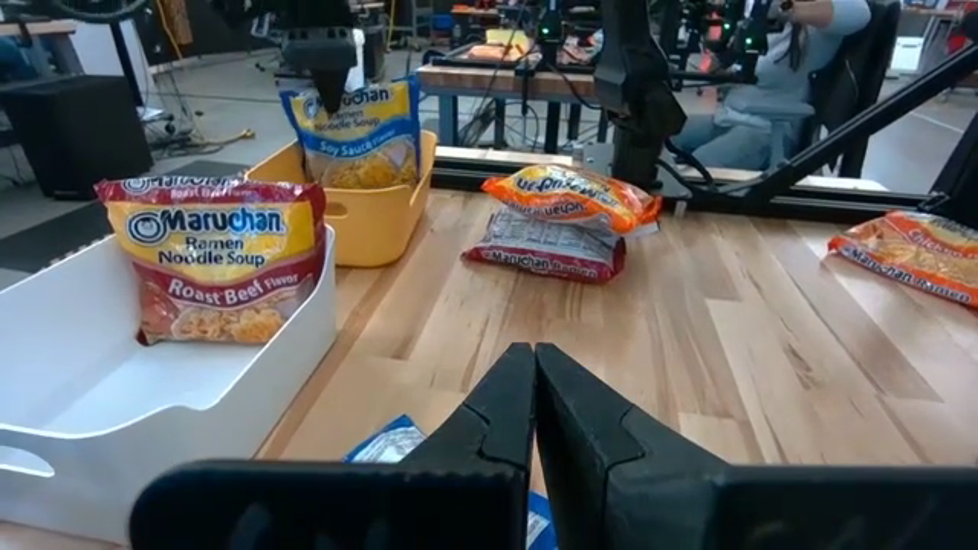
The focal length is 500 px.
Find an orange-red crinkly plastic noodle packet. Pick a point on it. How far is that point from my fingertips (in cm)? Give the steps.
Where the fingertips would meet: pixel (538, 365), depth ~ 11.0 cm
Orange-red crinkly plastic noodle packet: pixel (555, 193), depth ~ 41.6 cm
Ahead = object depth - fingertip depth = 41.6 - 11.0 = 30.6 cm
Right of the fingertips ~ 4.3 cm
Down from the fingertips ~ -9.1 cm
Distance = sqrt(ahead**2 + right**2 + down**2) = sqrt(30.6**2 + 4.3**2 + (-9.1)**2) = 32.2 cm
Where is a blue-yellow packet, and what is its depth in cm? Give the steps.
Pixel: (358, 142)
Edge pixels: (299, 141), (419, 131)
Span in pixels = sqrt((419 - 299)**2 + (141 - 131)**2) = 120 px
Actual span ~ 11.8 cm
Depth = focal length * actual span / span in pixels = 500 * 11.8 / 120 = 49.2 cm
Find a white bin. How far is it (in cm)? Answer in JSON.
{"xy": [185, 407], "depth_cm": 20.3}
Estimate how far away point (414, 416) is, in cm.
29.8
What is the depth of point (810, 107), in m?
1.740
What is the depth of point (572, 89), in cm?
161.4
